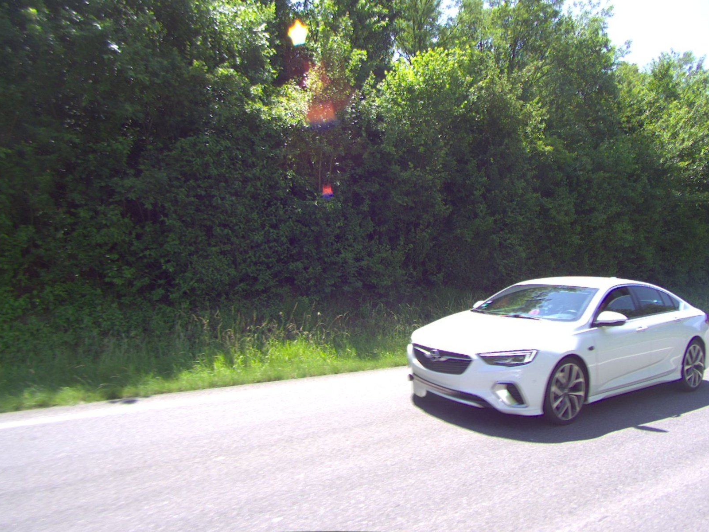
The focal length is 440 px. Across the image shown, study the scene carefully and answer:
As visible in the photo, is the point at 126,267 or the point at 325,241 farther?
the point at 325,241

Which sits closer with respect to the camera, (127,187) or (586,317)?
(586,317)

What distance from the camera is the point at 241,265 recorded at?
411 inches

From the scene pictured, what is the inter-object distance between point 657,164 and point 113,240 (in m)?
22.2

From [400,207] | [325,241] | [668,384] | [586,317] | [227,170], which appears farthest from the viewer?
[400,207]

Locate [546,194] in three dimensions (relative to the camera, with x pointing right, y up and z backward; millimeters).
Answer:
(7473, 2684, -17402)

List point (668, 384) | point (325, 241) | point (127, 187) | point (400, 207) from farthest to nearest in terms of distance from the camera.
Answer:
point (400, 207) > point (325, 241) > point (127, 187) > point (668, 384)

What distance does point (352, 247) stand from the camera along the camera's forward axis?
1215cm

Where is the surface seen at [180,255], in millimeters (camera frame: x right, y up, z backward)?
(-3884, 230, -9520)

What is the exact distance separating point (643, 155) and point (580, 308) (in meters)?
19.5

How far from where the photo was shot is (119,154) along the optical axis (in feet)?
29.0

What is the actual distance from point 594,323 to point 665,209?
828 inches

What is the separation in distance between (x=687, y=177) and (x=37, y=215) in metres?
25.9

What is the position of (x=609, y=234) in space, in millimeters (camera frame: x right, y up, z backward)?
(10455, 1228, -18463)

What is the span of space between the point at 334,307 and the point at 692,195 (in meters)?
18.7

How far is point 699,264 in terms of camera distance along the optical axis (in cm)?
2456

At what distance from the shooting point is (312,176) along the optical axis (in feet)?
37.5

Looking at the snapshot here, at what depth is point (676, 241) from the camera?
2225 cm

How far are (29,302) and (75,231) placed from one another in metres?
1.58

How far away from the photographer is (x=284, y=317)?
418 inches

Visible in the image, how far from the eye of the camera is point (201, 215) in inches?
392

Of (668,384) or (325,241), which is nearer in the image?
(668,384)

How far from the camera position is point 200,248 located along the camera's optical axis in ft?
33.0
